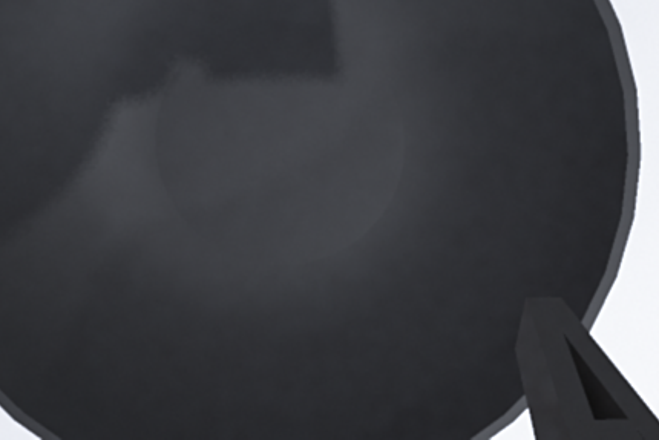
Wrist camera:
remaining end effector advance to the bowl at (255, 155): 8.9 centimeters
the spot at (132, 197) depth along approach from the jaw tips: 8.3 centimeters
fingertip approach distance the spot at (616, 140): 6.2 centimeters
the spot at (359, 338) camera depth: 19.2 centimeters
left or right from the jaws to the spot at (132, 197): left
